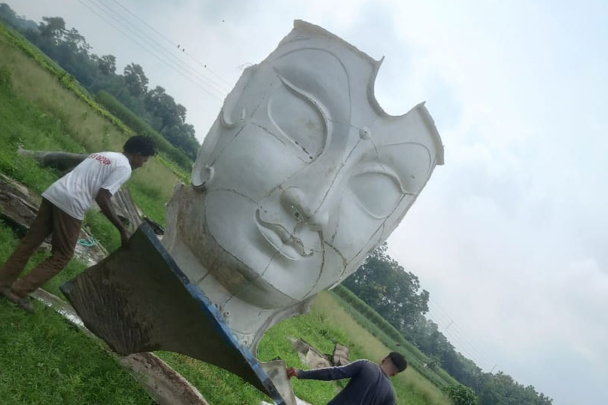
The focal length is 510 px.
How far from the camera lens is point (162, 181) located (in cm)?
1451

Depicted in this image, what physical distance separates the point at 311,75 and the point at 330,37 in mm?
384

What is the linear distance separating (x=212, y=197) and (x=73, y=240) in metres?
1.06

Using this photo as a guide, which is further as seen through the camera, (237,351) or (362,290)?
(362,290)

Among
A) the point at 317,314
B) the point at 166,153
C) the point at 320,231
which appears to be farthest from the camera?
the point at 166,153

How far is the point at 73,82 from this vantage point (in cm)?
2479

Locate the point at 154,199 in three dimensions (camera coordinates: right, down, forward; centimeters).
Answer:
(-382, -9, 1327)

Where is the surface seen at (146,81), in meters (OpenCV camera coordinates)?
(-17.81, -13.65, 58.87)

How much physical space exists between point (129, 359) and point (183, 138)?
53276 millimetres

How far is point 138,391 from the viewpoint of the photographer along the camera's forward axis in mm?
3954

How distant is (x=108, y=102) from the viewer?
35224 mm

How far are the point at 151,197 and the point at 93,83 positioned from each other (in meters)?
51.2

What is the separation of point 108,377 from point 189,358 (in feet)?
6.54

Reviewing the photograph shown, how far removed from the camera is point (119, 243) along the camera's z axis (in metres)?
7.69

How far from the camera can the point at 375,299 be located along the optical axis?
53.7 meters

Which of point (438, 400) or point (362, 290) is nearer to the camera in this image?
point (438, 400)

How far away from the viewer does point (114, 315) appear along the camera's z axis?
374 centimetres

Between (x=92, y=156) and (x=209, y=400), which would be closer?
(x=92, y=156)

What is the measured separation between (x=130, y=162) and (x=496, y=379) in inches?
2480

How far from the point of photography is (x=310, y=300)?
4.66m

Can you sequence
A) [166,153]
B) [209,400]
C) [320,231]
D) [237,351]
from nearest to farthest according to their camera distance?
[237,351]
[320,231]
[209,400]
[166,153]

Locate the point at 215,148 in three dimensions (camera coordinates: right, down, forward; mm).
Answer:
(-739, -450, 4331)

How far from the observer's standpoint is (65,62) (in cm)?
6006
